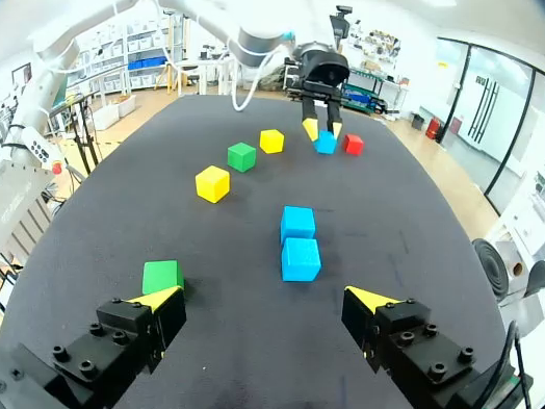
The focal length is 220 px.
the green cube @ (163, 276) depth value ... 15 cm
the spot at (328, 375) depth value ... 13 cm
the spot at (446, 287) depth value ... 20 cm
